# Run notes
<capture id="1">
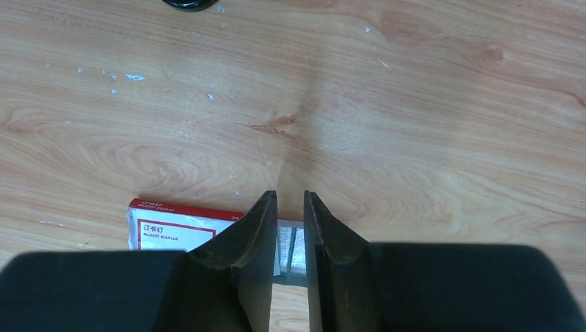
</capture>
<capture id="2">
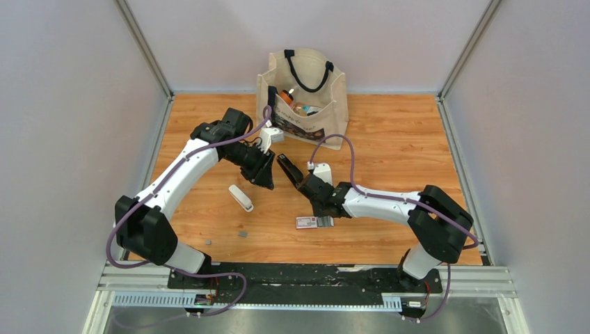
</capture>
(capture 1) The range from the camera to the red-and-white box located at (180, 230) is 16.0 cm.
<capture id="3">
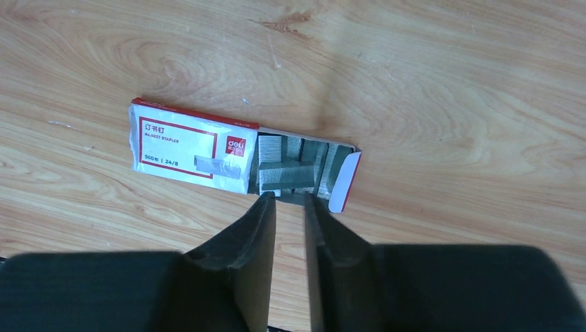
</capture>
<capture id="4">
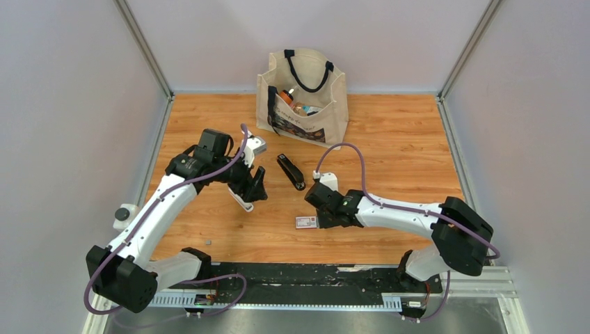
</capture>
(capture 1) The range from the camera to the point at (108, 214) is 17.0 cm.
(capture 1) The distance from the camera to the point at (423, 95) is 14.9 cm.
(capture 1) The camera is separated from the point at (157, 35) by 14.0 cm.
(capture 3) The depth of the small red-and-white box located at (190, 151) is 15.9 cm.
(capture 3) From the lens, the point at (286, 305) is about 21.2 cm away.
